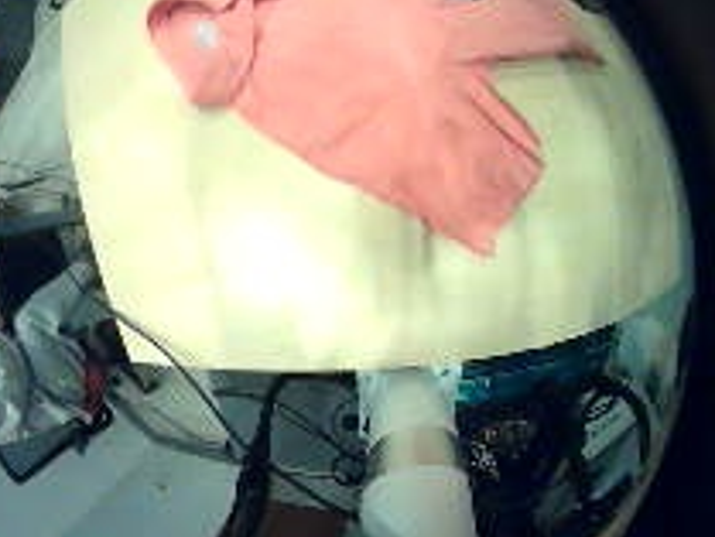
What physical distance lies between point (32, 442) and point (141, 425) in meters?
1.06

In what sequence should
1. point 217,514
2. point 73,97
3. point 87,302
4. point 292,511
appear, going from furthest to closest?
point 292,511, point 217,514, point 87,302, point 73,97

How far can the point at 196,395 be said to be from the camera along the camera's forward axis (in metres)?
1.18

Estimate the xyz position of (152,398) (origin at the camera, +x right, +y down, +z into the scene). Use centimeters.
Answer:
(-130.2, 92.4, 121.1)

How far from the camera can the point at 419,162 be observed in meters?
0.24

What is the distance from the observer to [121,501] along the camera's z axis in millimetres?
701

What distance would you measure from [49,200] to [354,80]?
217.1 centimetres

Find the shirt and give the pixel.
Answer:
[354, 53]

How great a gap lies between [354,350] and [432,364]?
0.09 meters

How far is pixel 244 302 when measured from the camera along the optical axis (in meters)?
0.27

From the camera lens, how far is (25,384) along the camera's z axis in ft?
1.02

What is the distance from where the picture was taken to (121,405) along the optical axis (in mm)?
1228

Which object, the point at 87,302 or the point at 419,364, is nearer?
the point at 419,364

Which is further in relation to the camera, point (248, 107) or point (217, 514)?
point (217, 514)

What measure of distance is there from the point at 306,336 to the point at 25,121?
284.7 centimetres

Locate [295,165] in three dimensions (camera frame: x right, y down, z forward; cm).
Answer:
(-5.4, -10.1, 24.0)

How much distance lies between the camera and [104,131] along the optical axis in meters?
0.21

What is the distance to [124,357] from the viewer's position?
1.04 metres
